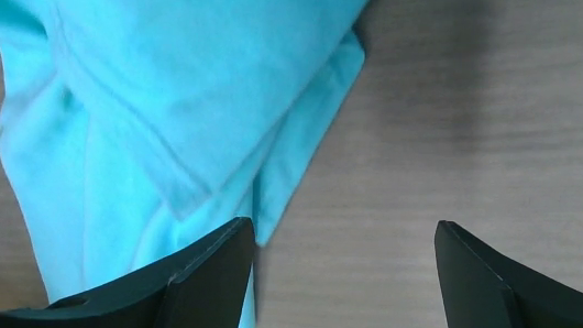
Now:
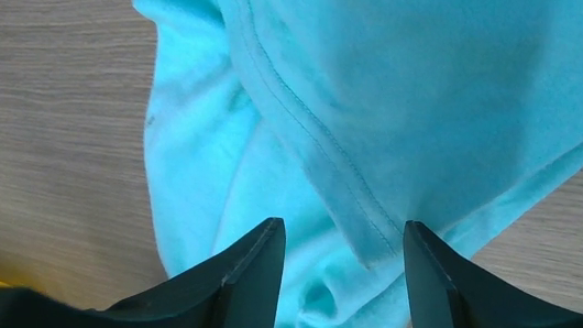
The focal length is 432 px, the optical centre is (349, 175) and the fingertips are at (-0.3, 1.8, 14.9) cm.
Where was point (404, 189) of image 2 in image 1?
[198, 151]
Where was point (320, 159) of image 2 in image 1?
[137, 137]
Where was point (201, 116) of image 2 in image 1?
[44, 119]
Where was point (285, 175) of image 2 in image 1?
[121, 159]
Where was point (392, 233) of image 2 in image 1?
[194, 187]
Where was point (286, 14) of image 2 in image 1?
[79, 19]
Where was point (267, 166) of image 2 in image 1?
[107, 155]
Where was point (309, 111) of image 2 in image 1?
[118, 96]
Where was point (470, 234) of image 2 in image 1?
[277, 184]
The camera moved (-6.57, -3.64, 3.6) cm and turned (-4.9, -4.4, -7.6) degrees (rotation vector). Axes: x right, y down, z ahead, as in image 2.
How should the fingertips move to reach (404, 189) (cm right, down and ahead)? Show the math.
Match in image 1: (198, 151)
Lens distortion: small
With the camera's turn undone = (198, 151) rotated by (4.9, 4.4, 7.6) degrees = (240, 97)
Parallax in x = 240 − 404 = -164 px
Pixels from centre = 240 − 349 = -109 px
Depth = (focal length × move right − pixels from centre × move ahead) ÷ parallax = (432 × (-6.57) − (-109) × 3.6) ÷ (-164) = (-2838.24 − (-392.4)) ÷ (-164) = -2445.84 ÷ (-164) = 14.9 cm
Right of the camera = (x − centre x) × depth ÷ focal length = (404 − 349) × 14.9 ÷ 432 = 1.9 cm
Down from the camera = (y − centre y) × depth ÷ focal length = (189 − 175) × 14.9 ÷ 432 = 0.5 cm
From the fingertips = (right, down, depth) − fingertips = (1.9, 0.5, 14.9) − (-0.3, 1.8, 14.9) = (2.2, -1.3, 0.0) cm
Between the fingers? maybe
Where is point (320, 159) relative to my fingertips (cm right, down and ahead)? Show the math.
Match in image 1: (137, 137)
Lens distortion: small
With the camera's turn undone = (137, 137) rotated by (4.9, 4.4, 7.6) degrees = (183, 76)
Parallax in x = 183 − 320 = -137 px
Pixels from centre = 183 − 349 = -166 px
Depth = (focal length × move right − pixels from centre × move ahead) ÷ parallax = (432 × (-6.57) − (-166) × 3.6) ÷ (-137) = (-2838.24 − (-597.6)) ÷ (-137) = -2240.64 ÷ (-137) = 16.4 cm
Right of the camera = (x − centre x) × depth ÷ focal length = (320 − 349) × 16.4 ÷ 432 = -1.1 cm
Down from the camera = (y − centre y) × depth ÷ focal length = (159 − 175) × 16.4 ÷ 432 = -0.6 cm
From the fingertips = (right, down, depth) − fingertips = (-1.1, -0.6, 16.4) − (-0.3, 1.8, 14.9) = (-0.8, -2.4, 1.5) cm
Between the fingers? no
